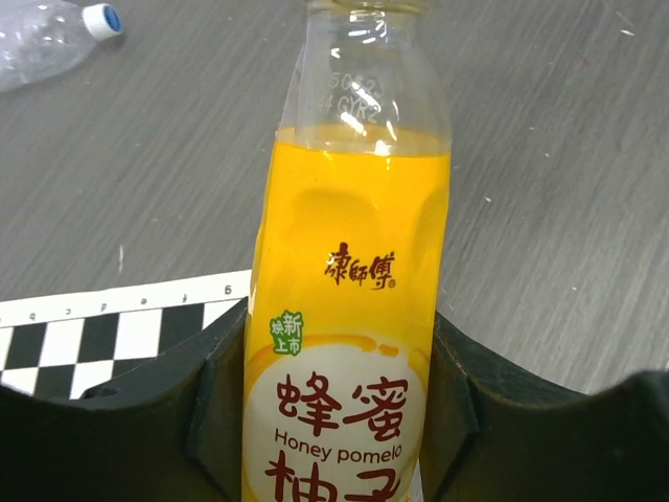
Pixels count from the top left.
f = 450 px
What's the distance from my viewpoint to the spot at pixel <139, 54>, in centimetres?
roughly 46.5 centimetres
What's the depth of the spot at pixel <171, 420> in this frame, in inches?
roughly 2.7 inches
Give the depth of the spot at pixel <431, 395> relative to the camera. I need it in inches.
roughly 4.2 inches
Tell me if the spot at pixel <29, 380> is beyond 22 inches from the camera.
nope
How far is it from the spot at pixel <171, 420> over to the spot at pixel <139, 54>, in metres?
roughly 0.490 metres
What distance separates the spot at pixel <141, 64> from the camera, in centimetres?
roughly 45.9 centimetres
